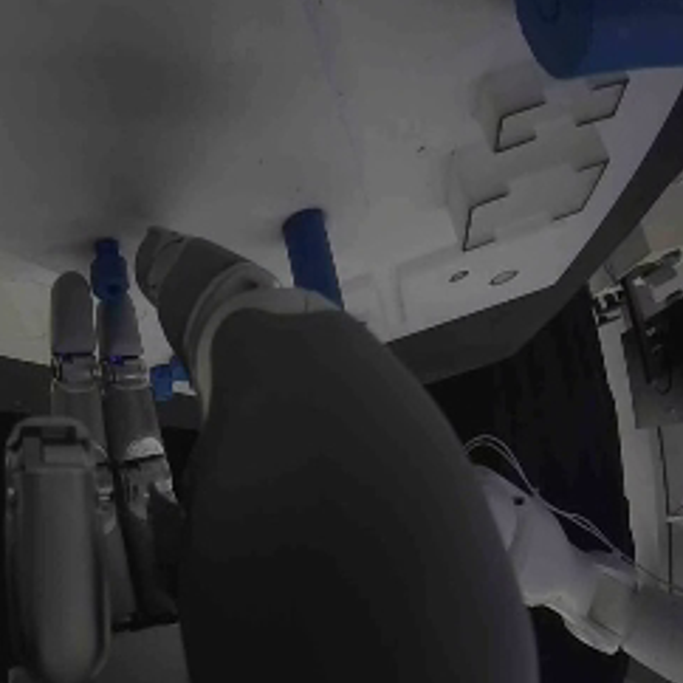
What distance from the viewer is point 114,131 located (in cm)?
7.8

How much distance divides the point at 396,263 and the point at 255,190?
0.426ft

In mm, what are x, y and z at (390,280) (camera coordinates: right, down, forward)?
(33, -31, 252)

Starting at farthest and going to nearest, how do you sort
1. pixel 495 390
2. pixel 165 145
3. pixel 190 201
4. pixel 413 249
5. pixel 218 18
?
pixel 495 390, pixel 413 249, pixel 190 201, pixel 165 145, pixel 218 18

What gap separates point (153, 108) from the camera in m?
0.078

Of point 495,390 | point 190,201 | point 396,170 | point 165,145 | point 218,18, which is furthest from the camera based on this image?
point 495,390

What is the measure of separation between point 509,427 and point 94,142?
1565mm

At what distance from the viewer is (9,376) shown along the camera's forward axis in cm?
19.8

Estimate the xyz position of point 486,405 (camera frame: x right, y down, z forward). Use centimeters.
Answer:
(56.9, 17.9, 146.4)

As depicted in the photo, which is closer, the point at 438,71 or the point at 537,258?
the point at 438,71

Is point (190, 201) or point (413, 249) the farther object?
point (413, 249)

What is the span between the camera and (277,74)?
86mm

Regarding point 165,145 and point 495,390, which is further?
point 495,390

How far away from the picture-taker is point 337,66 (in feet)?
0.341

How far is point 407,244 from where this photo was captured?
21.6 cm

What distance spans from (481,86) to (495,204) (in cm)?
4.3

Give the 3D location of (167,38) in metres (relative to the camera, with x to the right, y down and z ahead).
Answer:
(-0.032, -0.053, 0.066)

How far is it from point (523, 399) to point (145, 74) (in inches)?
61.55

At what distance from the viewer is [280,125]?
0.099 m

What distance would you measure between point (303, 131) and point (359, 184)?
0.115ft

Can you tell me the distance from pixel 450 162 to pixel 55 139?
0.147 meters

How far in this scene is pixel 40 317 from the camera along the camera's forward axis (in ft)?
0.494

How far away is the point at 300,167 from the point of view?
0.117 metres
